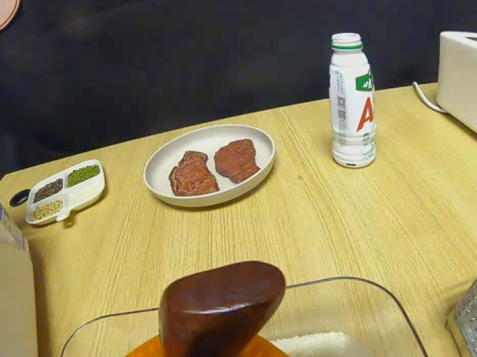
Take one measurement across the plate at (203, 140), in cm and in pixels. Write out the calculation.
Physical span ≈ 21.0 cm
Opposite edges: (144, 182), (274, 149)
Span in pixels = √((274 - 144)² + (182 - 149)²) = 134 px
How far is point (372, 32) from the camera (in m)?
0.581
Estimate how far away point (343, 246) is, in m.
0.315
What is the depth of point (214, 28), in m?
0.608
